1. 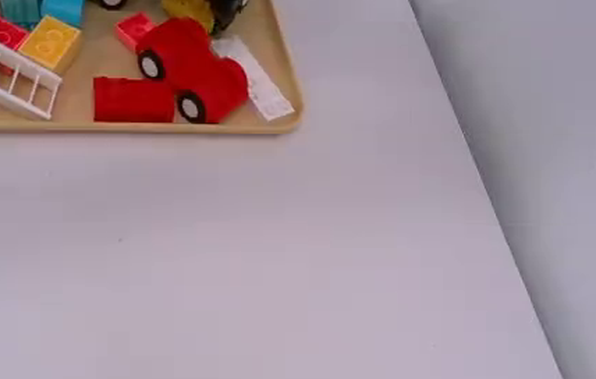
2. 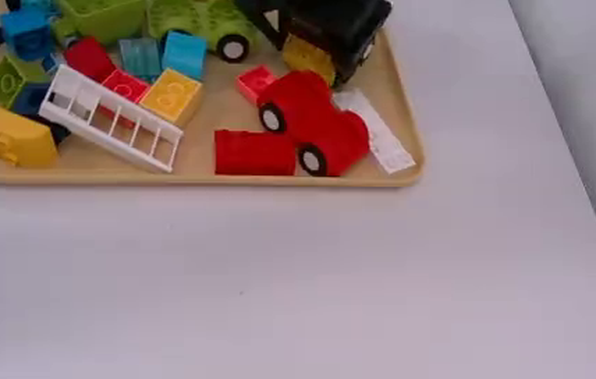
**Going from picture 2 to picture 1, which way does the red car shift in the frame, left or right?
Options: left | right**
left

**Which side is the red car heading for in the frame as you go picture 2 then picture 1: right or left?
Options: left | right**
left

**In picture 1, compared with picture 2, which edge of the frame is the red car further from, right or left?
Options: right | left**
right

